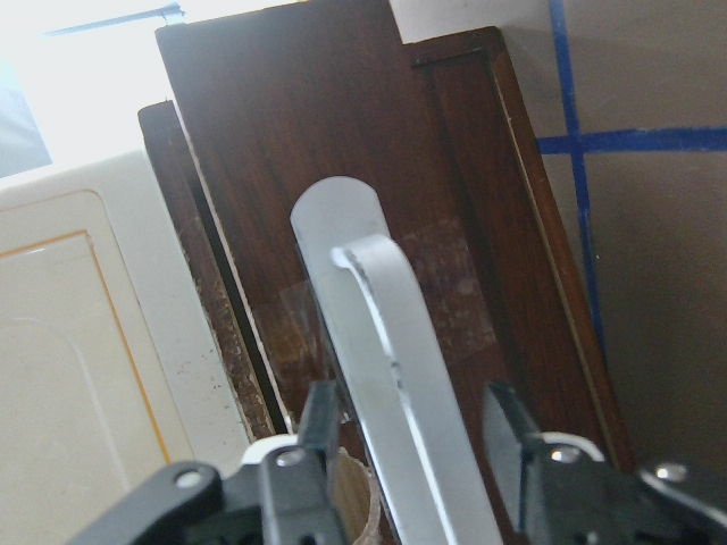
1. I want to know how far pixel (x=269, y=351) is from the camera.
0.167 m
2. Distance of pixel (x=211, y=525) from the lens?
0.098 m
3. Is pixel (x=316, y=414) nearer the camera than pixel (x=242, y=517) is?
nope
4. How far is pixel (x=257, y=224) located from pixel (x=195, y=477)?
0.085 m
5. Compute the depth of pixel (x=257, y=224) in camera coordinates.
0.166 m
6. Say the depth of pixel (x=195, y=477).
0.101 m
